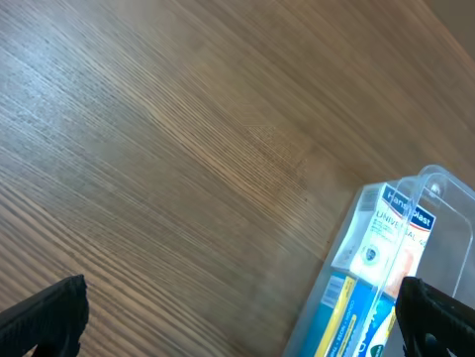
Would the container at (428, 221) remain out ahead of the end effector after it moves 10 centimeters forward? Return a boolean.
True
The container at (428, 221) on the left side of the tool? Return a boolean.
False
